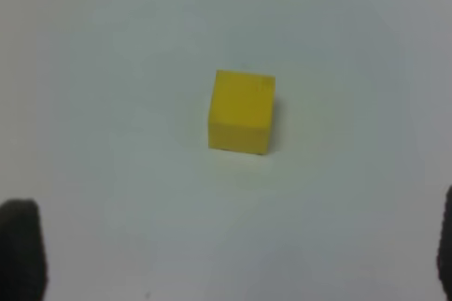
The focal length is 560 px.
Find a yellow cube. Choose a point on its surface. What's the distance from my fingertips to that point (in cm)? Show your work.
Where the fingertips would meet: at (235, 224), depth ≈ 12.0 cm
Yellow cube: at (239, 122), depth ≈ 35.7 cm
Forward = object depth − fingertip depth = 35.7 − 12.0 = 23.7 cm
Right of the fingertips ≈ 1.2 cm
Down from the fingertips ≈ -0.4 cm
Distance = √(forward² + right² + down²) = √(23.7² + 1.2² + (-0.4)²) = 23.7 cm
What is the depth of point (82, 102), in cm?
41.2
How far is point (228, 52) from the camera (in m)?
0.44
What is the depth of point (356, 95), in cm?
41.0
